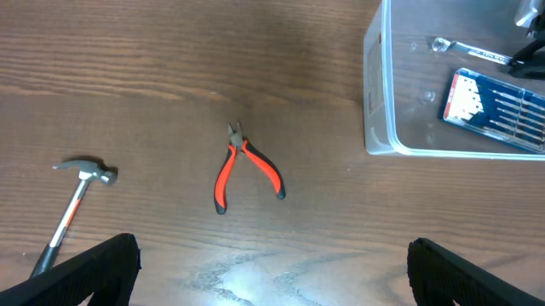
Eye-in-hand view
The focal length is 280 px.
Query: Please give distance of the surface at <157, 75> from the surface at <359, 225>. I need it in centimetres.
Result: Roughly 31.3 cm
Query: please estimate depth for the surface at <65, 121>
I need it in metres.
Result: Roughly 0.337 m
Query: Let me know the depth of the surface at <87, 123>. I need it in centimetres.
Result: Roughly 33.7 cm
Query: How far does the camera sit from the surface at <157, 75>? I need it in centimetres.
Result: Roughly 34.9 cm
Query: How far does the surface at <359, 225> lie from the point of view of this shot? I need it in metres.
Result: Roughly 0.332 m
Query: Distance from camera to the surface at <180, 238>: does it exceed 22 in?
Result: No
